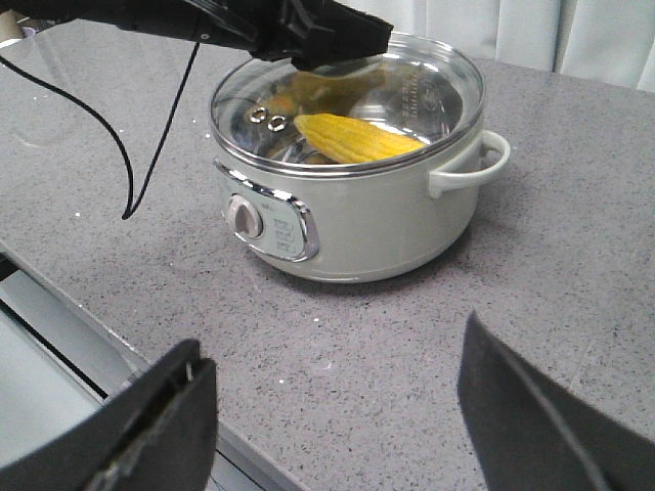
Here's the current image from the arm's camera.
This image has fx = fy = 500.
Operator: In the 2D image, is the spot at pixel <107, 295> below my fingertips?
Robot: no
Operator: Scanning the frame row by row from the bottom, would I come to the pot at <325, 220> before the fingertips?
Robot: no
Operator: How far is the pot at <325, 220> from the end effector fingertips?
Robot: roughly 265 mm
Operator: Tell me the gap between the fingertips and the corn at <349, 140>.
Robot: roughly 377 mm
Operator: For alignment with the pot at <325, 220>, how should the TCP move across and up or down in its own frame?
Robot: left: 4 mm / down: 53 mm
